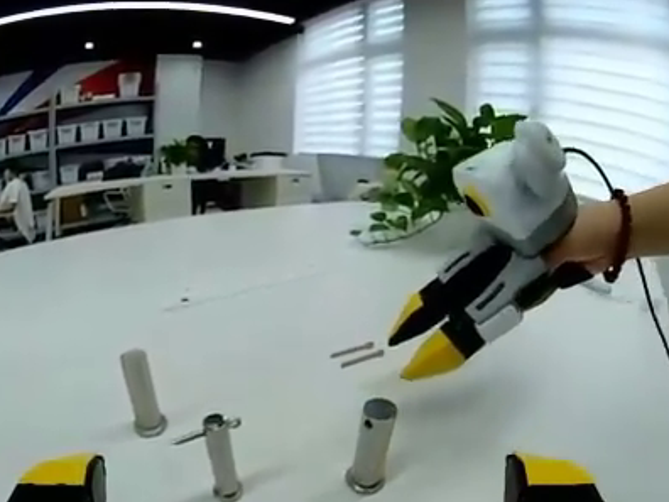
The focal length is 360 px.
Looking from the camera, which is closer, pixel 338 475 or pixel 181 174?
pixel 338 475

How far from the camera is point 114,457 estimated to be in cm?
18.2

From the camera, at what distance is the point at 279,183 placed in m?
3.384

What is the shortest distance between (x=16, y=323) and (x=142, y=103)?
5.343 metres

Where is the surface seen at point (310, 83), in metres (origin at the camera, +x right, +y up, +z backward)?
(-0.262, 2.155, -4.236)

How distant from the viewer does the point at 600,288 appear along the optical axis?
64.7 cm

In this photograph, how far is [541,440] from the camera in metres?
0.231

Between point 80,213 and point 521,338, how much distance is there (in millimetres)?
5016

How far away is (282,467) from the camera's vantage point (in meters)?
0.203

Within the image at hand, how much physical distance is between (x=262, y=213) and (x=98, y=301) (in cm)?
70.9

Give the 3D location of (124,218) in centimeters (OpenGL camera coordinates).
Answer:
(-255.8, 47.3, -386.5)

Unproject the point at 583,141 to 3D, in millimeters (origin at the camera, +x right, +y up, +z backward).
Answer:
(1683, 797, -1907)

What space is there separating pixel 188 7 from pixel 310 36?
1.627m

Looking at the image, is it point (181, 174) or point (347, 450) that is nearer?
point (347, 450)

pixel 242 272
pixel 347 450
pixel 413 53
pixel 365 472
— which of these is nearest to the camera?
pixel 365 472

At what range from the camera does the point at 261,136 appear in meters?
5.255

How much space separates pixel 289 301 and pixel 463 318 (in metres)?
0.273

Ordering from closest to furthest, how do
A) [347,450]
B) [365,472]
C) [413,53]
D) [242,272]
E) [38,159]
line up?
[365,472] < [347,450] < [242,272] < [413,53] < [38,159]

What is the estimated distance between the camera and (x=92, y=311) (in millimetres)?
387

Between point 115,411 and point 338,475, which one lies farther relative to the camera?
point 115,411

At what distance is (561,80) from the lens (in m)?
1.931

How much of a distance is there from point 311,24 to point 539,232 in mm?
4928

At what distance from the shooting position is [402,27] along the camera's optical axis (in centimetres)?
290.7
